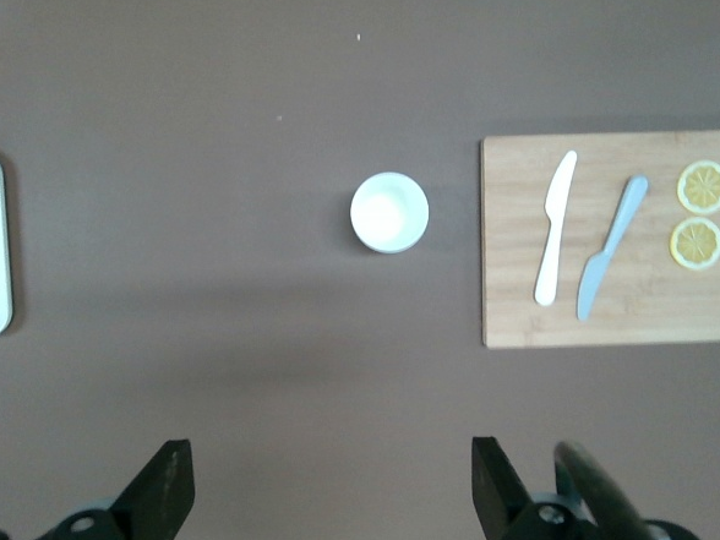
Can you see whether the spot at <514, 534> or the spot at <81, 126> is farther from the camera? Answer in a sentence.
That would be the spot at <81, 126>.

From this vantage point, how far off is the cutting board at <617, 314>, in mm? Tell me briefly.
538 mm or so.

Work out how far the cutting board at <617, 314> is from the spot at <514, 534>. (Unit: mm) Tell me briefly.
Roughly 513 mm.

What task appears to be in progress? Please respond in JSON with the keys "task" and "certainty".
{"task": "possibly handling kitchen items or preparing food", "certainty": "low"}

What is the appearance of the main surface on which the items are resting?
The main surface is plain, smooth and greyish-brown.

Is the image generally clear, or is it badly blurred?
The image is generally clear, with objects showing well-defined edges.

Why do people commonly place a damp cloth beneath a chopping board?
A damp cloth helps to prevent the board from slipping during use.

